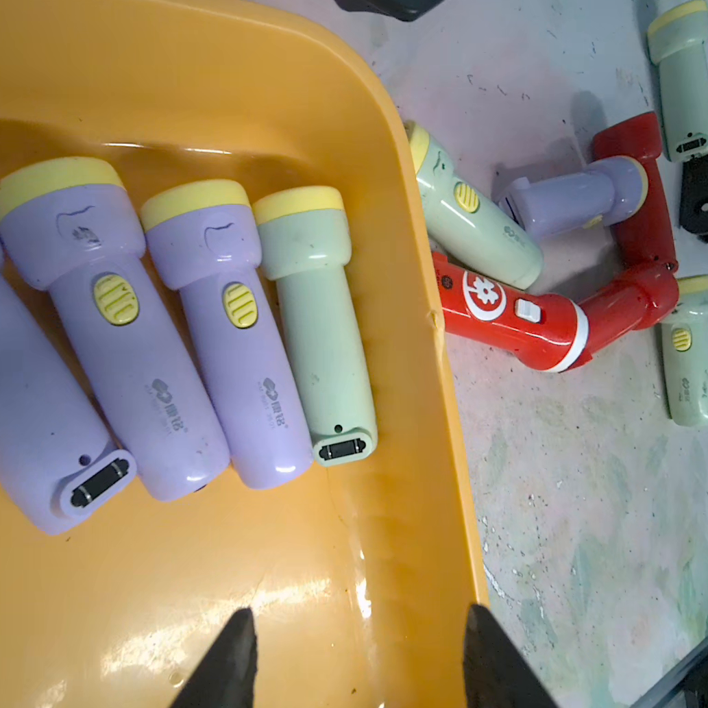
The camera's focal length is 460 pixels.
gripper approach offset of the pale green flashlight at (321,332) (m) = 0.132
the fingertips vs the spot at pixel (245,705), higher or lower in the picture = higher
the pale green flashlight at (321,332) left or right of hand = left
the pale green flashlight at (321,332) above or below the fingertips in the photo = above
